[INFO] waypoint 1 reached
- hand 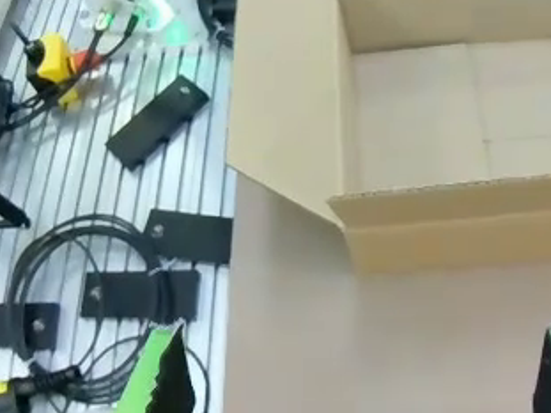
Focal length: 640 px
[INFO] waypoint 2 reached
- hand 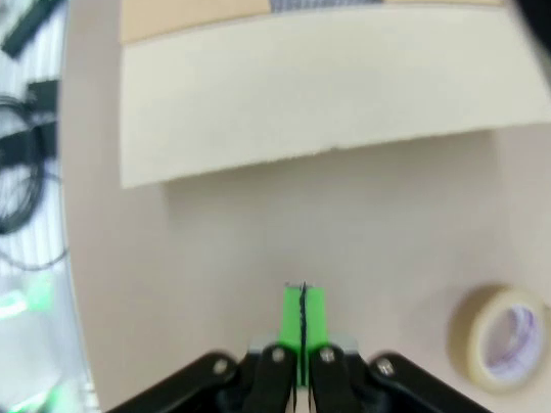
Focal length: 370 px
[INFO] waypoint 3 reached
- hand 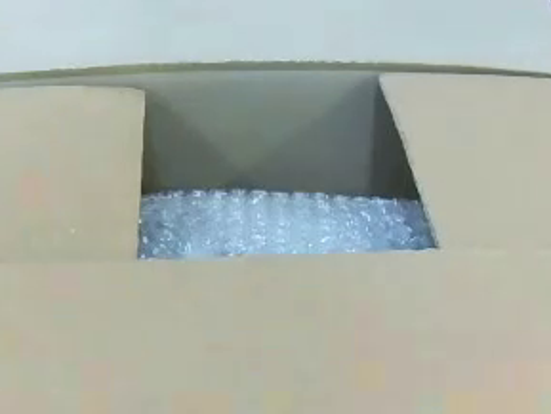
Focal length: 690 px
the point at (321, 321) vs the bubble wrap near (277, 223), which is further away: The bubble wrap near (277, 223).
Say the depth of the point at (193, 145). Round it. 34 cm.
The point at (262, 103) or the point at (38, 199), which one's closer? The point at (38, 199).
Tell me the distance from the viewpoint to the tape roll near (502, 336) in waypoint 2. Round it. 35 cm.
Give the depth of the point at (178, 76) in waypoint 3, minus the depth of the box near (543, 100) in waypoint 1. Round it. -29 cm.
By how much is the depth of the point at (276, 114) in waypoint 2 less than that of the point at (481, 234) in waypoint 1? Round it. 23 cm.
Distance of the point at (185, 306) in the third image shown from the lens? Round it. 19 cm.
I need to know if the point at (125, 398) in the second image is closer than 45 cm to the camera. Yes.
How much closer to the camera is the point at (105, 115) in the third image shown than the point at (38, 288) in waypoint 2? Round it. 20 cm.
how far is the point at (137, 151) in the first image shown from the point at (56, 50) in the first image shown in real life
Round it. 21 cm.
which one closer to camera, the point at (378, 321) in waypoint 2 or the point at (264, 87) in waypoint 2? The point at (264, 87) in waypoint 2.
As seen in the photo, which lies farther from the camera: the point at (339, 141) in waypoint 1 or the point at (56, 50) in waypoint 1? The point at (56, 50) in waypoint 1.
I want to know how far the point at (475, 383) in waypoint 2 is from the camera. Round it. 30 cm.
